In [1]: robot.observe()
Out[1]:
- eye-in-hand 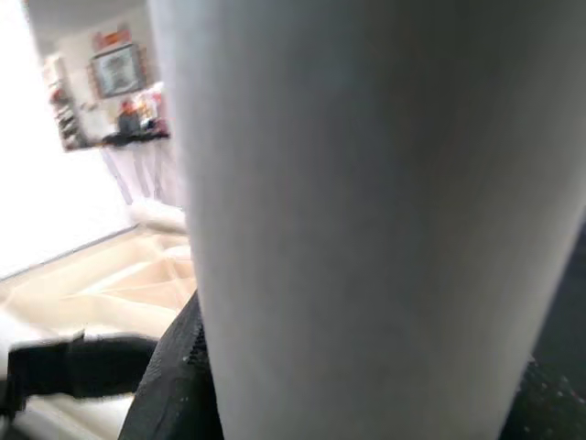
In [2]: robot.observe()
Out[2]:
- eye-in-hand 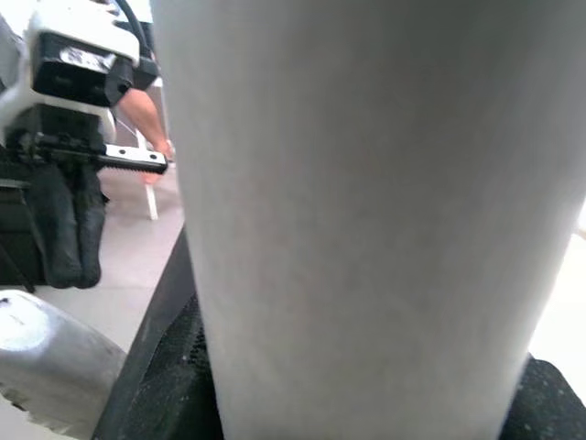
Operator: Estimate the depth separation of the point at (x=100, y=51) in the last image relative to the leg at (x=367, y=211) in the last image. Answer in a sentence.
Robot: Seen from the camera, the point at (x=100, y=51) in the last image lies further off than the leg at (x=367, y=211) in the last image by about 13.3cm.
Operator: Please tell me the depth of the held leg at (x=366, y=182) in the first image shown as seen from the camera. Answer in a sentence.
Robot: The z-distance from the camera to the held leg at (x=366, y=182) in the first image shown is 4.2cm.
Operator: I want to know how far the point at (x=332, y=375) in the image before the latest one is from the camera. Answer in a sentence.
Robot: The point at (x=332, y=375) in the image before the latest one appears at a camera distance of 5.4cm.
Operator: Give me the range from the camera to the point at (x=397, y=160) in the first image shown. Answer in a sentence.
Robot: The depth at the point at (x=397, y=160) in the first image shown is 4.1cm.
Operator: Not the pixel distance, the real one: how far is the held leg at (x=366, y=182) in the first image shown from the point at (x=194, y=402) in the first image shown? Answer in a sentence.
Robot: The segment joining the held leg at (x=366, y=182) in the first image shown and the point at (x=194, y=402) in the first image shown has a length of 4.7cm.
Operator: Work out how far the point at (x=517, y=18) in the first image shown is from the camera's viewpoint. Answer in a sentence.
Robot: The point at (x=517, y=18) in the first image shown sits 3.6cm from the camera.
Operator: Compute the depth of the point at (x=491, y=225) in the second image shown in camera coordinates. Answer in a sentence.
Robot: The z-distance from the camera to the point at (x=491, y=225) in the second image shown is 4.5cm.
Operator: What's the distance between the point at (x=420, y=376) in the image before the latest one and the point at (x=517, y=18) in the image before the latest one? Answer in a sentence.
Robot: The point at (x=420, y=376) in the image before the latest one and the point at (x=517, y=18) in the image before the latest one sit about 4.7cm from each other.
